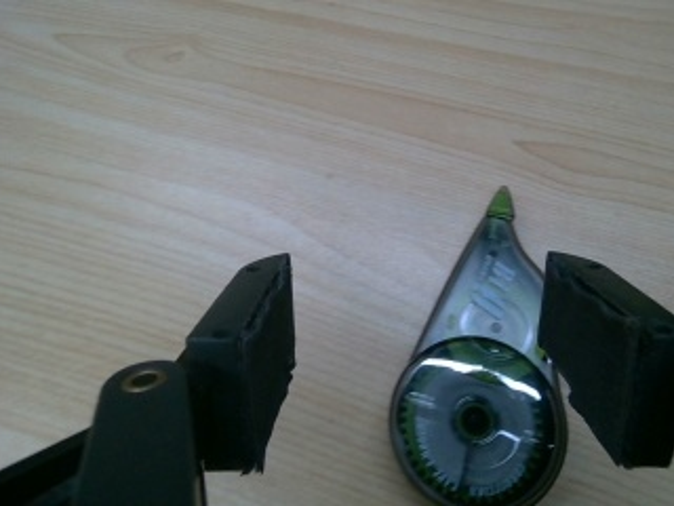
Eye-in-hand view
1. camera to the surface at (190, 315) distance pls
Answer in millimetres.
160 mm
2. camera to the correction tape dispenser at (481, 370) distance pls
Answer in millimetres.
127 mm
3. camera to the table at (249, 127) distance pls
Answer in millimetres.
191 mm
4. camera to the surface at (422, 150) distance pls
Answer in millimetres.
178 mm
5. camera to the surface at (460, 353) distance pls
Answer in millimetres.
130 mm
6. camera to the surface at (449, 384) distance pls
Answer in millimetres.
127 mm
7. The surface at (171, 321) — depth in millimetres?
160 mm
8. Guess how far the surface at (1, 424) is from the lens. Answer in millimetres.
152 mm
